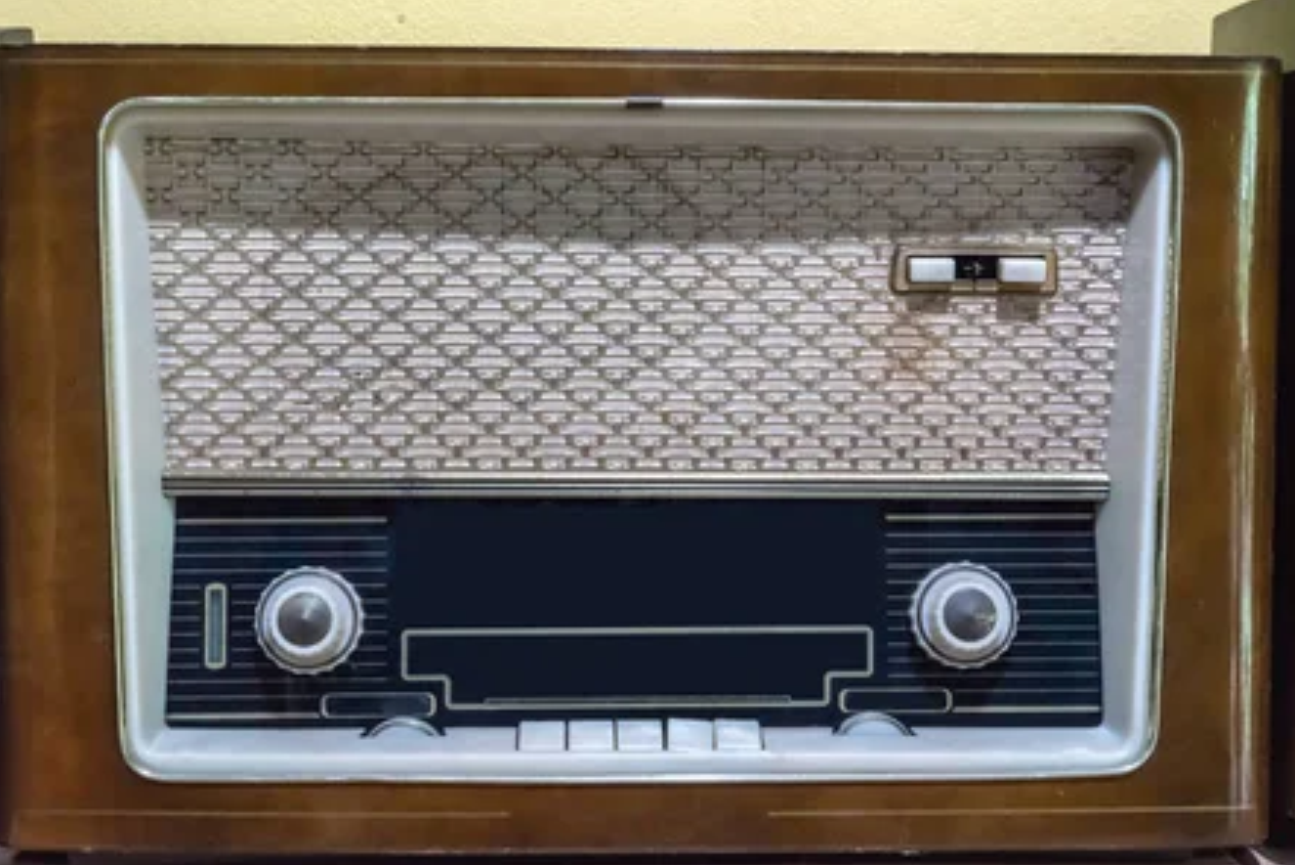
Q: How about the tuning knob @ (309,620), does it exceed 3 inches across? True or false?
A: false
Q: How far back from the lens is the row of push buttons (inches)?
A: 38.7
Q: Longest side of the lattice patterned grille cloth @ (619,312) — how long (inches)?
A: 16.4
Q: Distance between the row of push buttons @ (643,734) and the lattice patterned grille cloth @ (619,312) please
Answer in inches.
A: 7.3
Q: How long is the row of push buttons at its longest point (inches)?
A: 4.2
